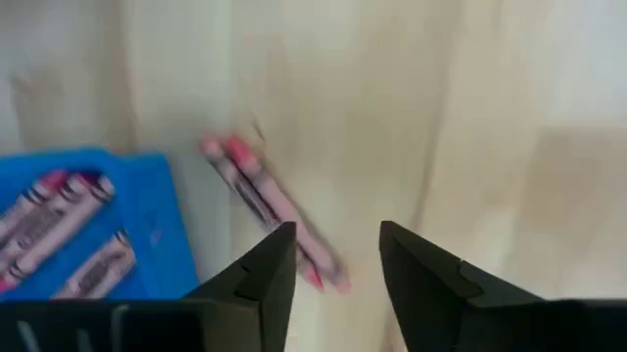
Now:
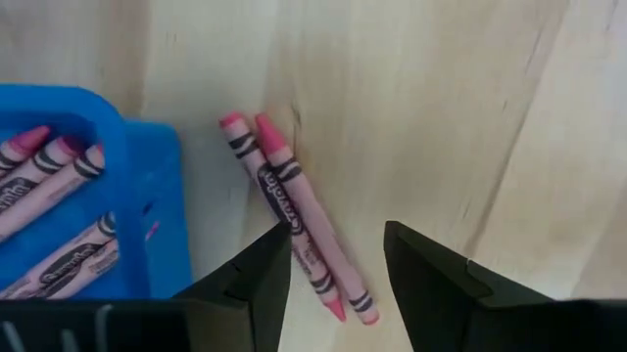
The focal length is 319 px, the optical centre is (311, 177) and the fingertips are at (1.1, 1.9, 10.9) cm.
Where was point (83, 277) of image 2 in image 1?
[111, 280]
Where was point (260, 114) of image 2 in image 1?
[230, 136]
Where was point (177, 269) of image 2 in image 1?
[182, 266]
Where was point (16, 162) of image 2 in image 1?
[46, 198]
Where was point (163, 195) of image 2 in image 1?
[161, 208]
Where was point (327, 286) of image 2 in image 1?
[304, 264]
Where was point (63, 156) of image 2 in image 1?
[82, 187]
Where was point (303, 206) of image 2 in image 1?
[274, 203]
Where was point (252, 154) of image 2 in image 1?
[227, 166]
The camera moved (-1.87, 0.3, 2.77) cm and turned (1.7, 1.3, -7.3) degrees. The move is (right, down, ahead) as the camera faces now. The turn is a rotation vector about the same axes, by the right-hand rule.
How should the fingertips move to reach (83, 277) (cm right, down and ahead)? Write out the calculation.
In image 1: (111, 280)
Lens distortion: small
Without the rotation = (111, 280) rotated by (-1.7, -1.3, 7.3) degrees = (86, 265)
Shift in y = 265 - 277 = -12 px
Pixels from centre = 265 - 177 = 88 px
Depth = (focal length · move down - pixels from centre · move ahead) / shift = (319 · 0.3 - 88 · 2.77) / (-12) = (95.7 - 243.76) / (-12) = -148.06 / (-12) = 12.3 cm
Right of the camera = (x - centre x) · depth / focal length = (83 - 311) · 12.3 / 319 = -8.8 cm
Down from the camera = (y - centre y) · depth / focal length = (277 - 177) · 12.3 / 319 = 3.9 cm
Offset = (right, down, depth) - fingertips = (-8.8, 3.9, 12.3) - (1.1, 1.9, 10.9) = (-9.9, 2.0, 1.4) cm
Between the fingers? no
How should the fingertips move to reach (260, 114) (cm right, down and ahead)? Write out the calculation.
In image 1: (230, 136)
Lens distortion: small
Without the rotation = (230, 136) rotated by (-1.7, -1.3, 7.3) degrees = (228, 135)
Shift in x = 228 - 260 = -32 px
Pixels from centre = 228 - 311 = -83 px
Depth = (focal length · move right - pixels from centre · move ahead) / shift = (319 · (-1.87) - (-83) · 2.77) / (-32) = (-596.53 - (-229.91)) / (-32) = -366.62 / (-32) = 11.5 cm
Right of the camera = (x - centre x) · depth / focal length = (260 - 311) · 11.5 / 319 = -1.8 cm
Down from the camera = (y - centre y) · depth / focal length = (114 - 177) · 11.5 / 319 = -2.3 cm
Offset = (right, down, depth) - fingertips = (-1.8, -2.3, 11.5) - (1.1, 1.9, 10.9) = (-2.9, -4.2, 0.6) cm
Between the fingers? no
